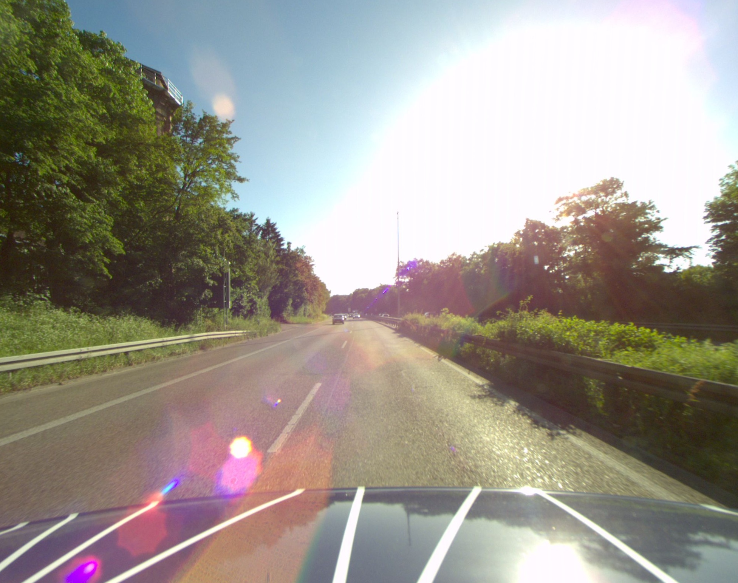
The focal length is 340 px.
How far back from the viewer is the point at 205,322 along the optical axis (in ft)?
79.2

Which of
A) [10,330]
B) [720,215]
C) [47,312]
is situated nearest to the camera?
[10,330]

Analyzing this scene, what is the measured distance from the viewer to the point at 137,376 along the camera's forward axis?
10120 mm

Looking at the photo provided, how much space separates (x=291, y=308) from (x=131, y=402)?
49.1 m

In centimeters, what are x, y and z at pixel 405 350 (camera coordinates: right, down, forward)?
(156, 257, 1469)

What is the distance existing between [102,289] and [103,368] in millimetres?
11950

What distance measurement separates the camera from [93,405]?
21.9ft

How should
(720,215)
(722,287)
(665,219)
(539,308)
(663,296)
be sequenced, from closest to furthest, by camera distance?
1. (720,215)
2. (722,287)
3. (663,296)
4. (665,219)
5. (539,308)

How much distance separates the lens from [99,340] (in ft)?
42.0

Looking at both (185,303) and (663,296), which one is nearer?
(185,303)

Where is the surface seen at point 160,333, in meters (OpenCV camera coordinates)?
(-11.39, 2.34, 18.33)

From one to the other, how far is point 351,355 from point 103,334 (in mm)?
8967

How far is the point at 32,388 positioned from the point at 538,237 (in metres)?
44.1

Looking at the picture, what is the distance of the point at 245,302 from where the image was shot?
33.0 meters

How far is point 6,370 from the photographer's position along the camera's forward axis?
7.53m

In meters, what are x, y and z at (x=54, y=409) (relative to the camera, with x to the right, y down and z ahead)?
(-6.19, 2.33, 6.48)

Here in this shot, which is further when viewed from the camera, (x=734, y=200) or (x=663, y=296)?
(x=663, y=296)

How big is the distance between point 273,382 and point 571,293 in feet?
112

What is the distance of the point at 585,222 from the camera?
36.8m

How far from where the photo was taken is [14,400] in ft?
23.9

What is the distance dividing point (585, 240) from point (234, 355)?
29231mm

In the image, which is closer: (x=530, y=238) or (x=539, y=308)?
(x=539, y=308)

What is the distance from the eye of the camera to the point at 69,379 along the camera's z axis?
8.81 m
